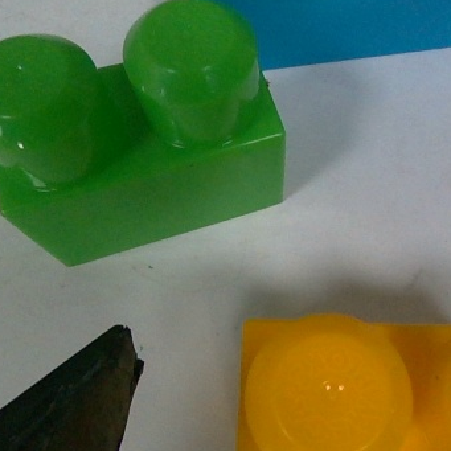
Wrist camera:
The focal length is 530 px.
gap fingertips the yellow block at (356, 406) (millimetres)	24
